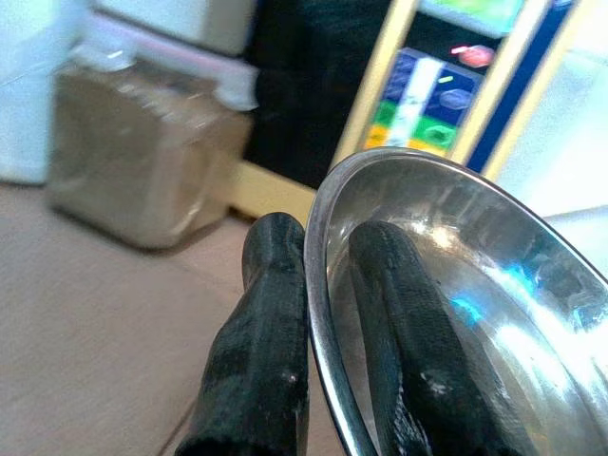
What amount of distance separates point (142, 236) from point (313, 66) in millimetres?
182

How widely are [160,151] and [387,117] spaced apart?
6.84 inches

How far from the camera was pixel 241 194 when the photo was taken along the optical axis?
34.8cm

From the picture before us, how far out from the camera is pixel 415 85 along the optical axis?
0.29 metres

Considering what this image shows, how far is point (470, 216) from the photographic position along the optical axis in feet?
0.57

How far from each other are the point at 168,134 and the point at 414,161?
15.8cm

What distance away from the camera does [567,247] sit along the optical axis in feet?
0.58

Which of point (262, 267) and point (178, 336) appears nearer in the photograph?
point (262, 267)

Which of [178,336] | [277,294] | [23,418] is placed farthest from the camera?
[178,336]

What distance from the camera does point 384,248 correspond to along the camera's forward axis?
85mm

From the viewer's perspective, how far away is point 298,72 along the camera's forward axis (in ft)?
1.01

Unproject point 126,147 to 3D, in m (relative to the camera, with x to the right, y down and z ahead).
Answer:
(-0.115, -0.051, 0.241)

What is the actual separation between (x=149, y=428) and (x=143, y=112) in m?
0.17

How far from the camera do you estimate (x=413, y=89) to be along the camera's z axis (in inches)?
11.64

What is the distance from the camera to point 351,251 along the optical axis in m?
0.10

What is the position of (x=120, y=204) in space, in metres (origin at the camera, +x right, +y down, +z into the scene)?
(-0.127, -0.016, 0.256)

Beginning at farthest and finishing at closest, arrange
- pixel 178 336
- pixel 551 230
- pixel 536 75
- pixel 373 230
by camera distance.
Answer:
pixel 536 75, pixel 178 336, pixel 551 230, pixel 373 230

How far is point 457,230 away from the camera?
0.572 ft

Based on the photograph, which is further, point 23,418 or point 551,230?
point 551,230

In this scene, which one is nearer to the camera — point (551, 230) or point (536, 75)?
point (551, 230)

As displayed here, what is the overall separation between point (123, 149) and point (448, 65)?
239 millimetres

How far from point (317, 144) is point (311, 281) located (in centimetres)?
25.6

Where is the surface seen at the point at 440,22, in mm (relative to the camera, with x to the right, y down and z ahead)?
(97, -151, 279)
